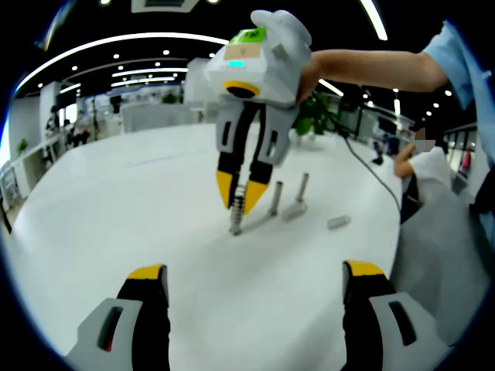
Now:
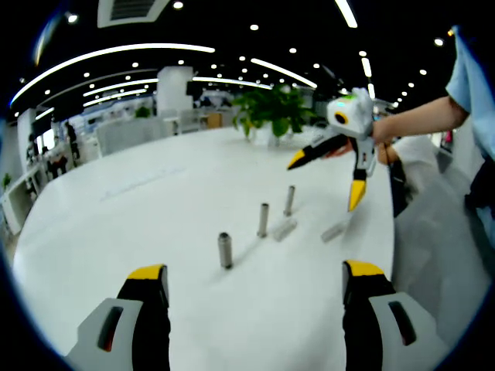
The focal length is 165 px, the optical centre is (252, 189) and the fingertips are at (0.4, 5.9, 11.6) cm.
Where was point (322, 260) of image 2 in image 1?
[326, 246]
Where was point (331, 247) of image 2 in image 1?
[336, 236]
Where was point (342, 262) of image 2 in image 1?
[342, 262]
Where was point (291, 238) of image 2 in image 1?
[299, 221]
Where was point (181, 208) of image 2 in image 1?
[199, 183]
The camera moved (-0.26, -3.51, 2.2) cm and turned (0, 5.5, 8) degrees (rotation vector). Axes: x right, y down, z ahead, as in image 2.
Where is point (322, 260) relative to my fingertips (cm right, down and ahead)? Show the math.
In image 1: (326, 246)
Lens distortion: too large to triangulate
Estimated depth: about 20.7 cm
Right of the camera: about 10.0 cm
Down from the camera: about 10.2 cm
Offset = (right, down, depth) - fingertips = (10.0, 10.2, 20.7) - (0.4, 5.9, 11.6) = (9.6, 4.3, 9.1) cm
Between the fingers? no
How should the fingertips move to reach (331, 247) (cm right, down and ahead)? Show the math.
In image 1: (336, 236)
Lens distortion: too large to triangulate
Estimated depth: about 22.7 cm
Right of the camera: about 12.4 cm
Down from the camera: about 9.2 cm
Offset = (right, down, depth) - fingertips = (12.4, 9.2, 22.7) - (0.4, 5.9, 11.6) = (12.0, 3.3, 11.1) cm
Between the fingers? no
